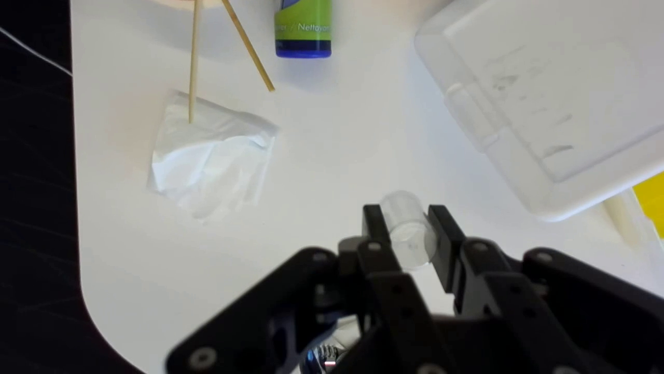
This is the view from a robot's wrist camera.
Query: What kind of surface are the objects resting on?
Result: They are resting on a smooth white tabletop with a rounded corner.
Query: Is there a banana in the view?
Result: No, there isn't.
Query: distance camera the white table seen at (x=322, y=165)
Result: 40.5 cm.
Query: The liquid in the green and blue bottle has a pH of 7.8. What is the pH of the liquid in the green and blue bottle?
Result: The liquid has a pH of 7.8.
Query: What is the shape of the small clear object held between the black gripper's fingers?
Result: It is roughly cylindrical.
